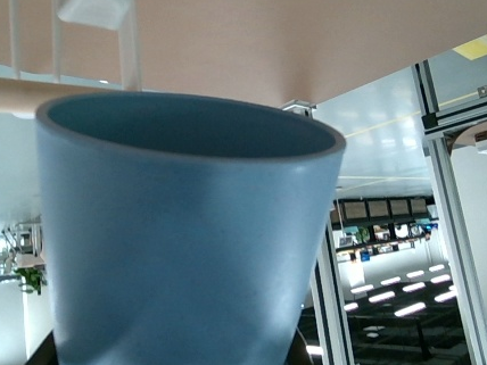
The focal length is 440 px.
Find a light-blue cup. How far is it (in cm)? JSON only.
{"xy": [187, 201], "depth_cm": 8.7}
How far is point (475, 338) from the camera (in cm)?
111.1
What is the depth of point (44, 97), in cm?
18.2
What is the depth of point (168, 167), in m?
0.09
